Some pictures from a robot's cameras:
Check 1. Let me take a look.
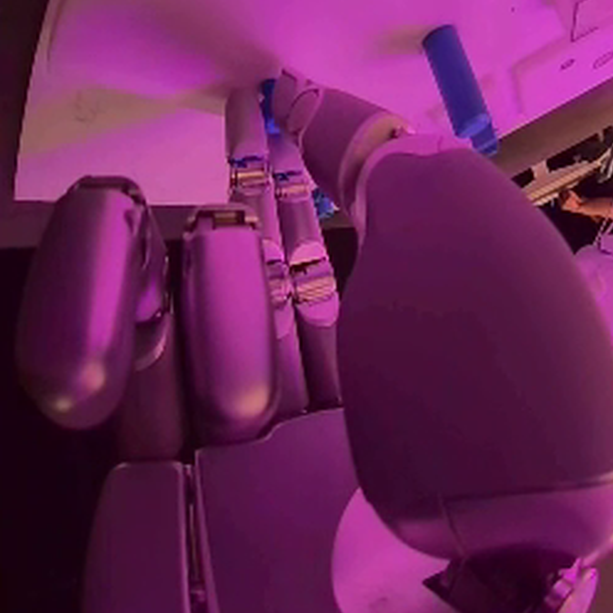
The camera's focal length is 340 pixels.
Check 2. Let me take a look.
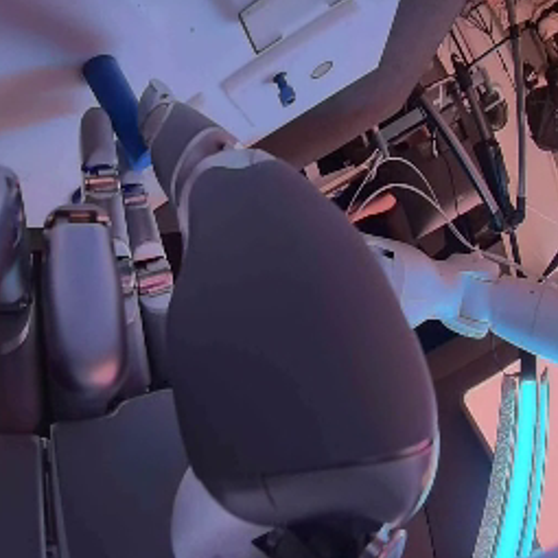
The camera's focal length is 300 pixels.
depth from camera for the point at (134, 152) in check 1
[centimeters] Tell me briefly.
Around 15.8 cm.
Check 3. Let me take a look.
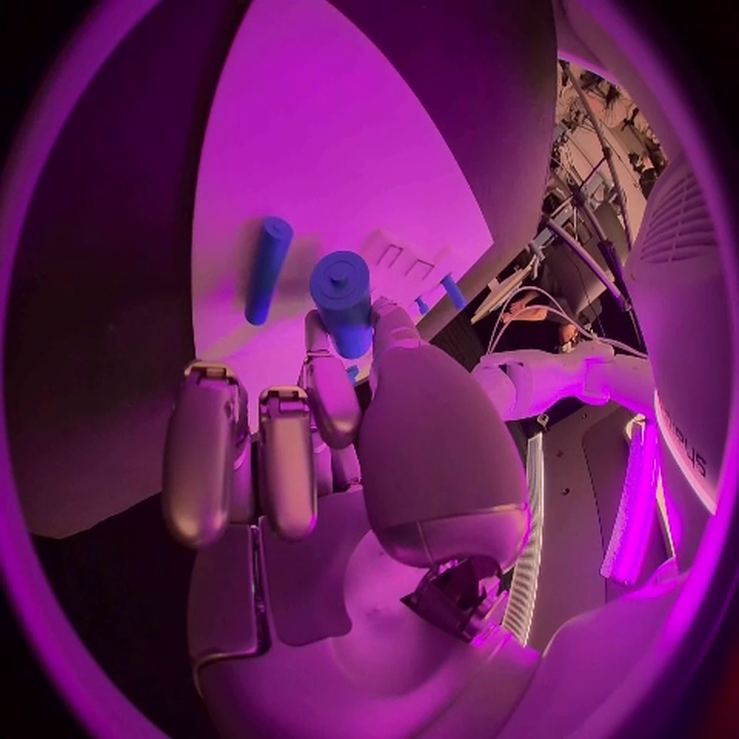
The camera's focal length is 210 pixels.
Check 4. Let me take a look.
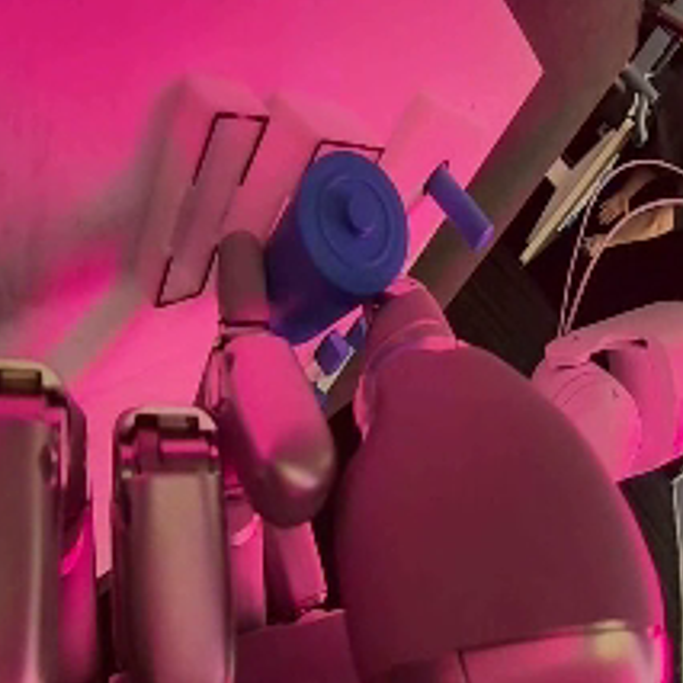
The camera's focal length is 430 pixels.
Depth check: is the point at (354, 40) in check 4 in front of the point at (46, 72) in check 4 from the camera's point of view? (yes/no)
no
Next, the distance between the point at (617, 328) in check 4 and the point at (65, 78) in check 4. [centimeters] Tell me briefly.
That's roughly 37.9 cm.
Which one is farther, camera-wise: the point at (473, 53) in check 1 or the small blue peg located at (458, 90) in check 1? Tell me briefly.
It would be the point at (473, 53) in check 1.
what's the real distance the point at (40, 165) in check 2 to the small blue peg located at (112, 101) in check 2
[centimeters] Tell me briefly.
approx 10.9 cm
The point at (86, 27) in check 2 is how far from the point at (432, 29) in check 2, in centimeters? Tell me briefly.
About 39.3 cm.
